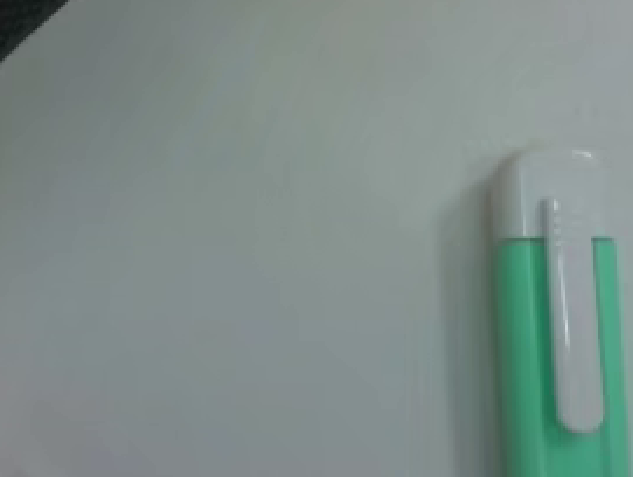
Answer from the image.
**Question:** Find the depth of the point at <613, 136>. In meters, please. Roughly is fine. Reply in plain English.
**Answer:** Looking through the camera, the point at <613, 136> is about 0.21m away.

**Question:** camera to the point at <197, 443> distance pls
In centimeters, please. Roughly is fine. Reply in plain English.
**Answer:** The point at <197, 443> lies at roughly 19cm from the camera.

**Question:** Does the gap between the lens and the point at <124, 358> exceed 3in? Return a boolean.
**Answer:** True

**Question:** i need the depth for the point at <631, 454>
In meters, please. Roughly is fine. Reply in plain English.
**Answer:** The point at <631, 454> has a depth from the camera of 0.20m.

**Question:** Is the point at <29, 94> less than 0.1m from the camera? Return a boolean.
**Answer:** False

